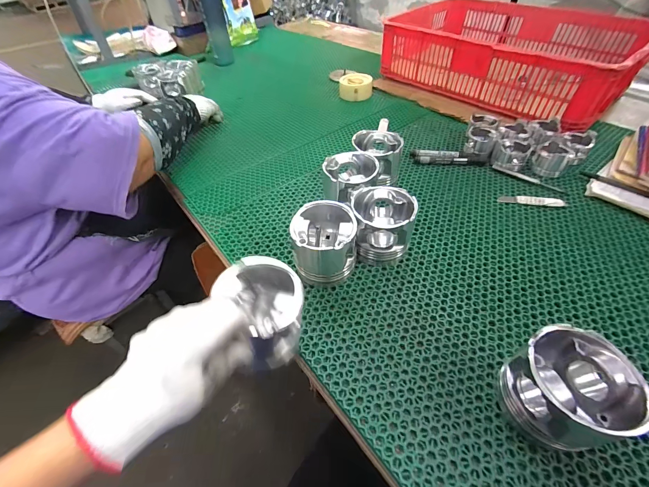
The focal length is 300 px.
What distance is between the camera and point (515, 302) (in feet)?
1.36

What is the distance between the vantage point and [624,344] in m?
0.37

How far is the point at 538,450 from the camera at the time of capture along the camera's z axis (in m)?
0.30

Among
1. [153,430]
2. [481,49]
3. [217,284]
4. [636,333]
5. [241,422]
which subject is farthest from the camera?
[241,422]

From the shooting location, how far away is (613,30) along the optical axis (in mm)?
754

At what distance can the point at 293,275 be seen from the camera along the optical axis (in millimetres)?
335

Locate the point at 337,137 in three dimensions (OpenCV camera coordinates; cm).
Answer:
(3.1, -26.2, 73.9)

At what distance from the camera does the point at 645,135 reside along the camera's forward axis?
58.6 cm

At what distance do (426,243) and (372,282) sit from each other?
123mm

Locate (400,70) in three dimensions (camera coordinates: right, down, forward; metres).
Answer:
(0.229, -0.522, 0.903)

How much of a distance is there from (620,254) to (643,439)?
273 mm

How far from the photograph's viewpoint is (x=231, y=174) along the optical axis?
0.65 meters

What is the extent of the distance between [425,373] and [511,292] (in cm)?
17.9

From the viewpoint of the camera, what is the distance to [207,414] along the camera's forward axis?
0.94 meters

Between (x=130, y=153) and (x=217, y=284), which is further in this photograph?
(x=130, y=153)

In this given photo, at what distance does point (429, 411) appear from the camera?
0.33 m

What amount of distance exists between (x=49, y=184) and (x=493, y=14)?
125.5 cm

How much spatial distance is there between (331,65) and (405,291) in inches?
36.85

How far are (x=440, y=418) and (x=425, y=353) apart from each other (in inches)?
2.80

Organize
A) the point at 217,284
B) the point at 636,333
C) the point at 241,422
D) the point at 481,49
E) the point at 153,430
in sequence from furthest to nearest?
the point at 241,422 → the point at 481,49 → the point at 636,333 → the point at 217,284 → the point at 153,430

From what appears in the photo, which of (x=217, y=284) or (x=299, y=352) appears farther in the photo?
(x=299, y=352)

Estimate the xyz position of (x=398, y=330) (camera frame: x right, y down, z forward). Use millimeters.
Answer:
(98, 115, 396)

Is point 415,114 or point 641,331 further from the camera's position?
point 415,114
